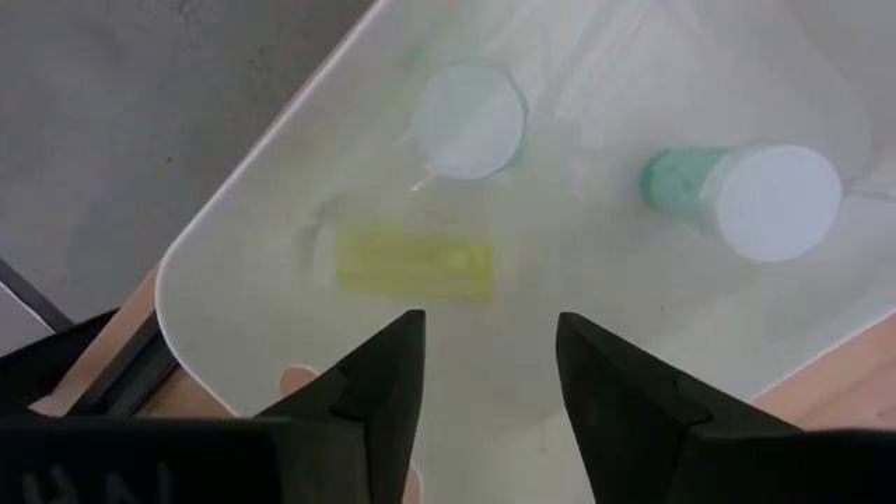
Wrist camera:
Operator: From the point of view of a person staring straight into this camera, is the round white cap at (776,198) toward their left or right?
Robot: Left.
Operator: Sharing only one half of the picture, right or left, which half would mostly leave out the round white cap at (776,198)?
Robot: Left.
